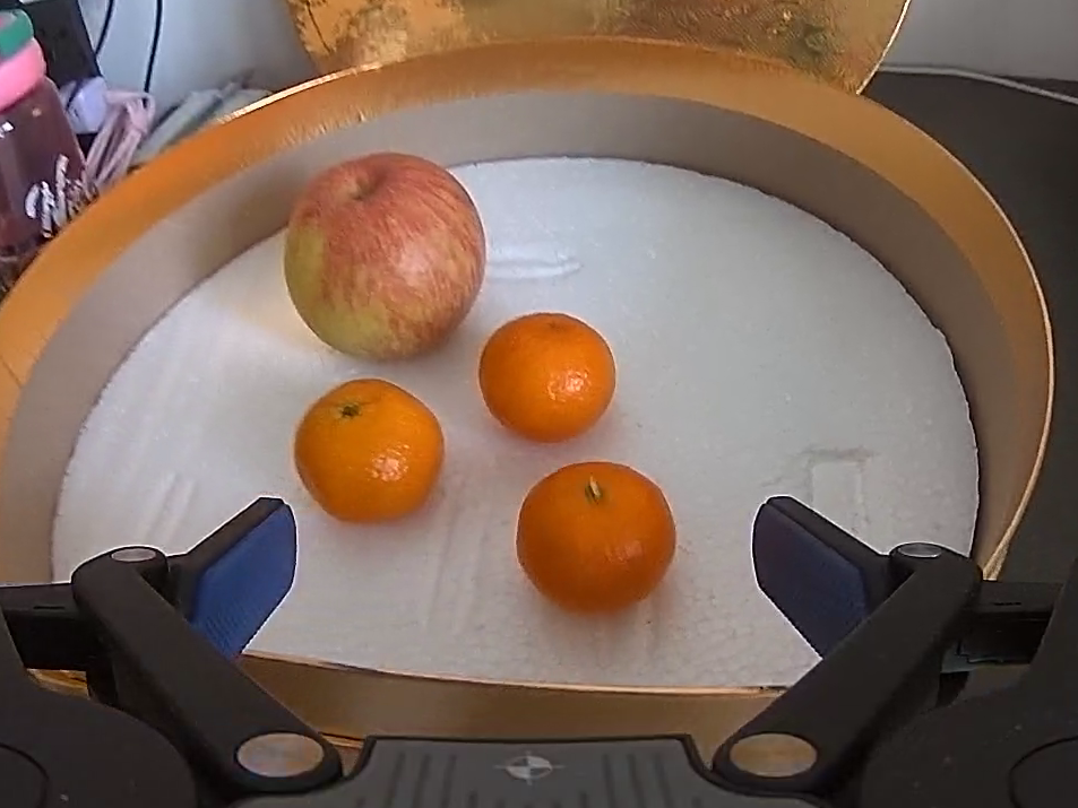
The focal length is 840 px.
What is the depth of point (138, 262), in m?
0.35
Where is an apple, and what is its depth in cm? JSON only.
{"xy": [386, 235], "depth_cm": 29.2}
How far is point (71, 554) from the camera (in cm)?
26.6
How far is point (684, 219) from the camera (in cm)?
37.9
